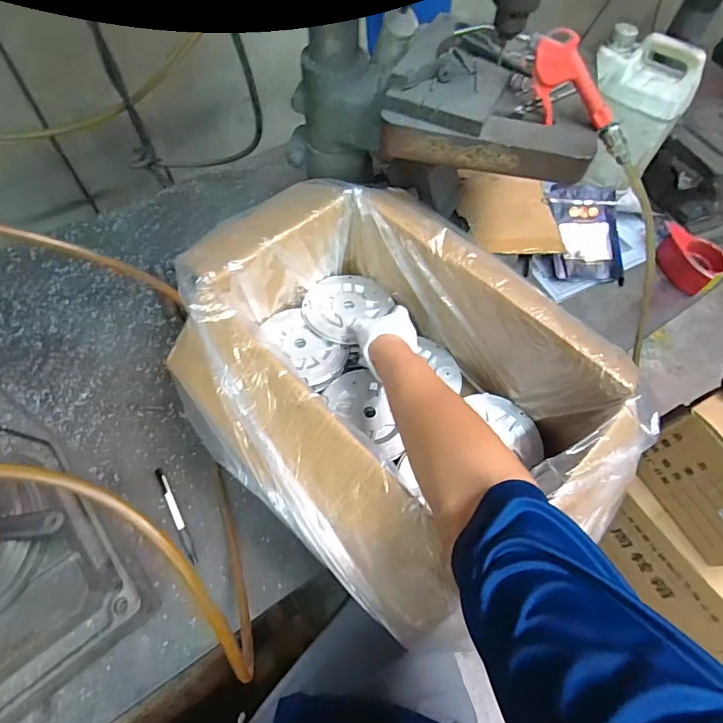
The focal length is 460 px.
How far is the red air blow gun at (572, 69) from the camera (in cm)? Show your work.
Edges: (555, 29), (599, 131)
True size across the line of sight ≈ 13.4 cm
Size in pixels = √((599 - 555)² + (131 - 29)²) = 111 px
Distance from the camera = focal length · true size / size in pixels = 460 · 13.4 / 111 = 55.5 cm
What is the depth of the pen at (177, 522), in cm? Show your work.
Edges: (158, 468), (195, 564)
True size across the line of sight ≈ 13.9 cm
Size in pixels = √((195 - 158)² + (564 - 468)²) = 103 px
Distance from the camera = focal length · true size / size in pixels = 460 · 13.9 / 103 = 62.1 cm
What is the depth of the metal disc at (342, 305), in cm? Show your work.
Edges: (316, 334), (372, 279)
True size across the line of sight ≈ 11.8 cm
Size in pixels = √((372 - 316)² + (334 - 279)²) = 78 px
Distance from the camera = focal length · true size / size in pixels = 460 · 11.8 / 78 = 69.6 cm
